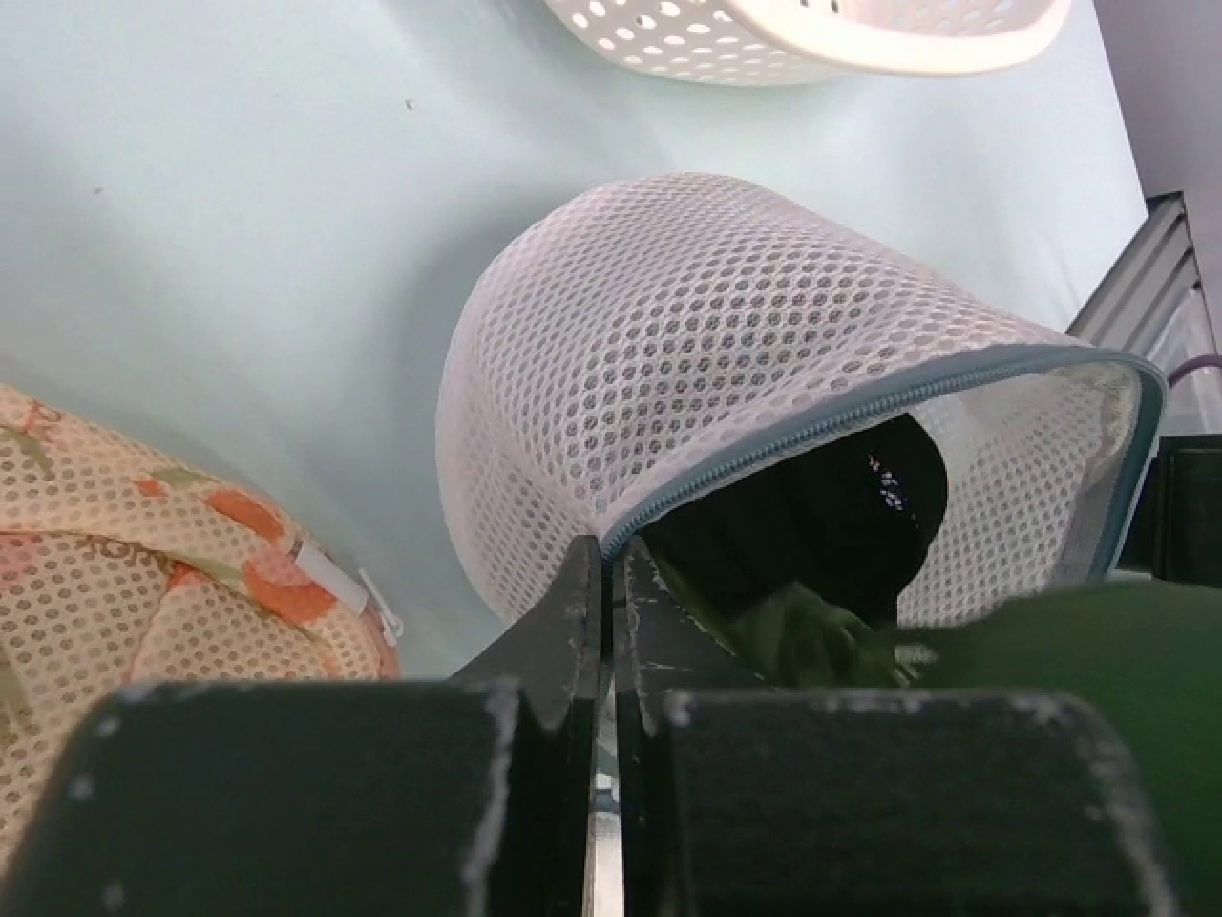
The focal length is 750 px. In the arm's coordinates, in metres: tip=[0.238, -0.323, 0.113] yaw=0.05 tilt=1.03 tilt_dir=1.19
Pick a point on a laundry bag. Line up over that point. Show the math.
Laundry bag: pixel (684, 333)
Where the gripper would land: (424, 523)
Gap right in the picture: about 0.008 m
Gap up in the picture: about 0.043 m
Picture right, in the arm's axes = (cos(yaw), sin(yaw)) = (cos(0.05), sin(0.05)) = (0.999, 0.050)
Picture up, in the arm's axes = (-sin(yaw), cos(yaw)) = (-0.050, 0.999)
Move = gap right * picture right + gap up * picture up = 0.008 * (0.999, 0.050) + 0.043 * (-0.050, 0.999) = (0.006, 0.043) m
Goal = tip + move = (0.238, -0.323) + (0.006, 0.043) = (0.244, -0.280) m
Distance to move = sqrt(0.006^2 + 0.043^2) = 0.043 m
Lined up already (within 0.02 m)? 0.043 >= 0.02, so no
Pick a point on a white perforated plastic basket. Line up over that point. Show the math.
White perforated plastic basket: pixel (732, 42)
Where the gripper would land: (424, 523)
Gap right in the picture: about 0.079 m
Gap up in the picture: about 0.151 m
Picture right, in the arm's axes = (cos(yaw), sin(yaw)) = (cos(0.05), sin(0.05)) = (0.999, 0.050)
Picture up, in the arm's axes = (-sin(yaw), cos(yaw)) = (-0.050, 0.999)
Move = gap right * picture right + gap up * picture up = 0.079 * (0.999, 0.050) + 0.151 * (-0.050, 0.999) = (0.071, 0.155) m
Goal = tip + move = (0.238, -0.323) + (0.071, 0.155) = (0.309, -0.168) m
Distance to move = sqrt(0.071^2 + 0.155^2) = 0.170 m
Lined up already (within 0.02 m)? 0.170 >= 0.02, so no
